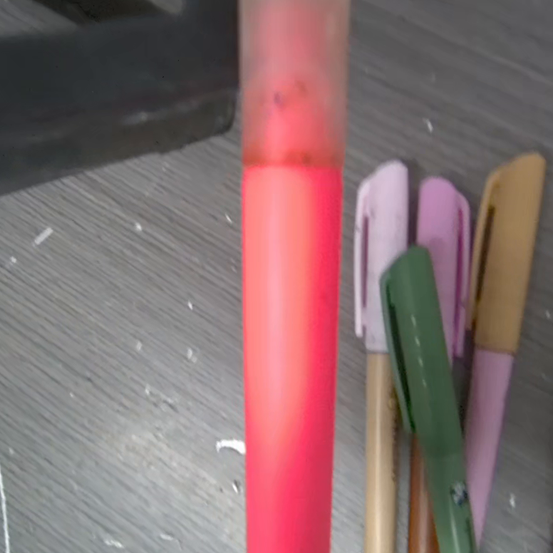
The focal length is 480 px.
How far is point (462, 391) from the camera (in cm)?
16.2
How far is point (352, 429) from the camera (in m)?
0.170
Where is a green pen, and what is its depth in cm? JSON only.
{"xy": [424, 383], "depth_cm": 14.4}
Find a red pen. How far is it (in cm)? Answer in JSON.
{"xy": [314, 8], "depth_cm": 7.3}
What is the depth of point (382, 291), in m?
0.150
